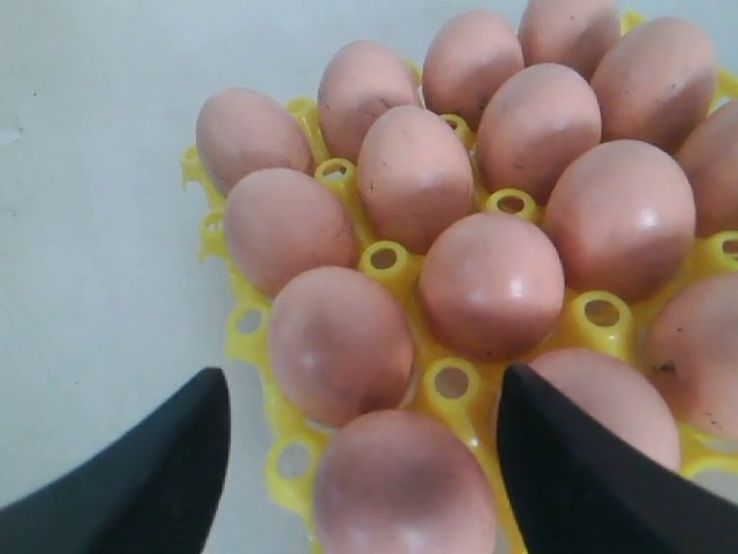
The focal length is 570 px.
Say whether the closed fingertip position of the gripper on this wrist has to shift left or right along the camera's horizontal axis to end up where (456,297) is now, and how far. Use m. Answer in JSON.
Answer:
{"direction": "right", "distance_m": 0.025}

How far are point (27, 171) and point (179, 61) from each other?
118 millimetres

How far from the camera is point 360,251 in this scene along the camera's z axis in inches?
7.94

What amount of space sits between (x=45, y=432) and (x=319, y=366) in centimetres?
13.9

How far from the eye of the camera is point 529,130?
19.2cm

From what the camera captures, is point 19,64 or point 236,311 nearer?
point 236,311

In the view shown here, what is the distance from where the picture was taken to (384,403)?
15.2 centimetres

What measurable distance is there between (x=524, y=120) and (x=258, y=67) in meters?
0.219

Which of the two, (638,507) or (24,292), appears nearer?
(638,507)

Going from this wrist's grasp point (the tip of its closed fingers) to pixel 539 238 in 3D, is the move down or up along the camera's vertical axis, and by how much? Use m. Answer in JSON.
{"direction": "up", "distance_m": 0.036}

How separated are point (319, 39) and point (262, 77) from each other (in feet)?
0.162

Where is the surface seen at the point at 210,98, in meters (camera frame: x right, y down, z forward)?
(-0.061, -0.060, 0.222)

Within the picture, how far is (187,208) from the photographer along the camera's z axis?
0.947 ft

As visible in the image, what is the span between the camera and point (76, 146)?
0.333 meters

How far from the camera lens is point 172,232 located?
0.917ft

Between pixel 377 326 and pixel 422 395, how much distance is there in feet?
0.083

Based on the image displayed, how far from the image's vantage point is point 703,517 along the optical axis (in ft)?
0.223

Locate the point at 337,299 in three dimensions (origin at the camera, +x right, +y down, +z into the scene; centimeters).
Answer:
(-0.8, 1.2, 15.4)

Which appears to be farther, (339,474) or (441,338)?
(441,338)

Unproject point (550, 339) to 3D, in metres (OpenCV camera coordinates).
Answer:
(0.053, 0.025, 0.165)

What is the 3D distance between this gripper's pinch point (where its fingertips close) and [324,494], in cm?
2.2

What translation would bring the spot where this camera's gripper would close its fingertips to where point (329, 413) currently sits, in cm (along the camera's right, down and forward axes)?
(-1.0, 1.1, 3.2)

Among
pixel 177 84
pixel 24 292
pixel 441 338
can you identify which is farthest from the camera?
pixel 177 84

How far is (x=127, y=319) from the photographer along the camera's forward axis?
250 millimetres

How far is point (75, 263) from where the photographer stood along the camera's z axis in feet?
0.900

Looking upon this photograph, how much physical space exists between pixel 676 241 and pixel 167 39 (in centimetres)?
35.6

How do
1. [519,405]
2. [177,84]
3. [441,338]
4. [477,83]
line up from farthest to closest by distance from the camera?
[177,84] > [477,83] > [441,338] > [519,405]
